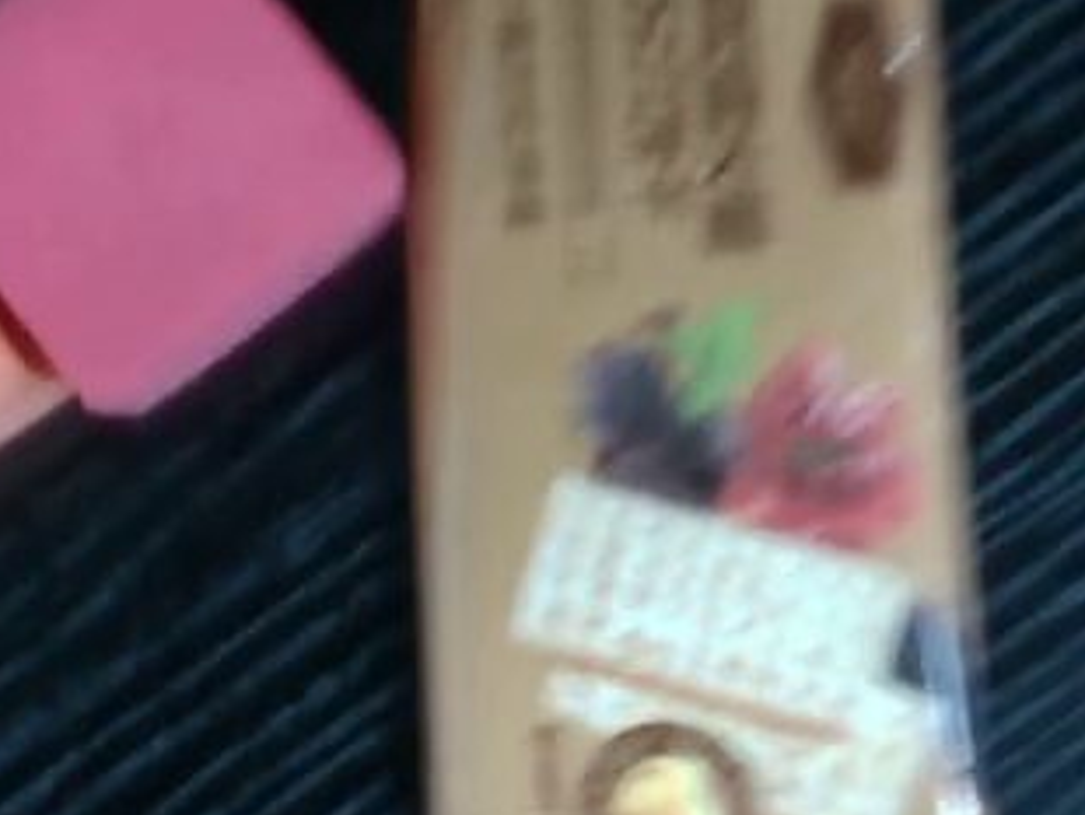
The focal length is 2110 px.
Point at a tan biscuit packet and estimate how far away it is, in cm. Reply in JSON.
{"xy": [701, 596], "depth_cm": 20.6}
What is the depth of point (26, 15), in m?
0.202
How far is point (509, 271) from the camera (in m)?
0.209
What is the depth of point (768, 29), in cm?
20.9
